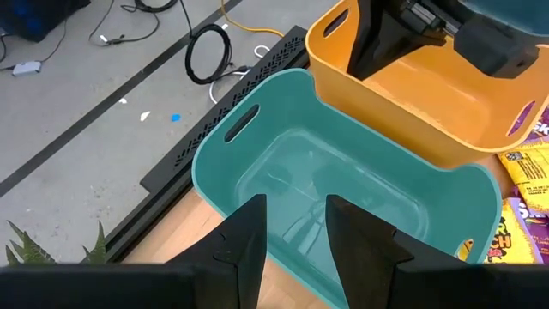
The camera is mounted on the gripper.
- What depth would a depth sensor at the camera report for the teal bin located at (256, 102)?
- 0.251 m
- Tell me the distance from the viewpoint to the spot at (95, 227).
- 1.152 m
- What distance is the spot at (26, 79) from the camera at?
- 1.577 m
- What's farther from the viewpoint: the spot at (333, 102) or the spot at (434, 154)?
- The spot at (333, 102)
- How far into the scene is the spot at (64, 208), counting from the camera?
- 1.202 m
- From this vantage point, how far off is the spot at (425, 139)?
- 0.233 m
